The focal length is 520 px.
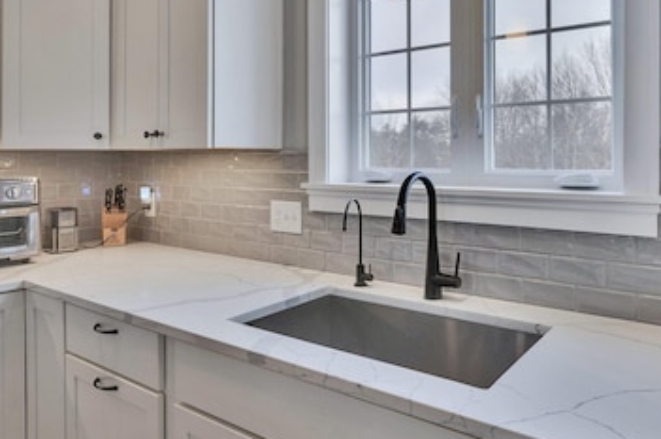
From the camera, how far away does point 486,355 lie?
1.44 meters

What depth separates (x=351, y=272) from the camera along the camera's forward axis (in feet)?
6.41

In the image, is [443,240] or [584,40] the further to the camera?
[443,240]

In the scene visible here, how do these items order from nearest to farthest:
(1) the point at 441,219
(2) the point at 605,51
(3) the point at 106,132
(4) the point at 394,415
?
(4) the point at 394,415 < (2) the point at 605,51 < (1) the point at 441,219 < (3) the point at 106,132

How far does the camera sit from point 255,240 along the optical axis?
230 cm

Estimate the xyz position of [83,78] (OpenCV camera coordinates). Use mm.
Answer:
(-1029, -619, 2405)

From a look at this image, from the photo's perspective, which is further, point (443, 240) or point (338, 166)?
point (338, 166)

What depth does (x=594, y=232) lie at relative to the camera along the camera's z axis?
133cm

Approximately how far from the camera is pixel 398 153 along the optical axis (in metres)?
1.92

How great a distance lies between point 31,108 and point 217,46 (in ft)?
3.05

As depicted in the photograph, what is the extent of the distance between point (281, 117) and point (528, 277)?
3.84 feet

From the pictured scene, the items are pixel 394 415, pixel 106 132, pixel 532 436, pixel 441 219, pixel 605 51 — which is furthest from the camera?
pixel 106 132

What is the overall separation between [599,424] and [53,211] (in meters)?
2.47

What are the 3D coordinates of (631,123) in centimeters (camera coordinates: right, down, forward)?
(78, -25, 124)

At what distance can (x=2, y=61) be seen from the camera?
231 cm

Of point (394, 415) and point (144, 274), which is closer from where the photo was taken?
point (394, 415)

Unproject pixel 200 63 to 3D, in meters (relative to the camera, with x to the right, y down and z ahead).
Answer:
(-0.46, -0.58, 1.97)

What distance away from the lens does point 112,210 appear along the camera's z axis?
2.84 metres

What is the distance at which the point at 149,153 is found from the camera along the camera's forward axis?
280 centimetres

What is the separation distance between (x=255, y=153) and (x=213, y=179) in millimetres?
295

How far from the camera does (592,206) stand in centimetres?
131

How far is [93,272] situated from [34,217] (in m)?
0.40

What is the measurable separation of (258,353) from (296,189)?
0.97 meters
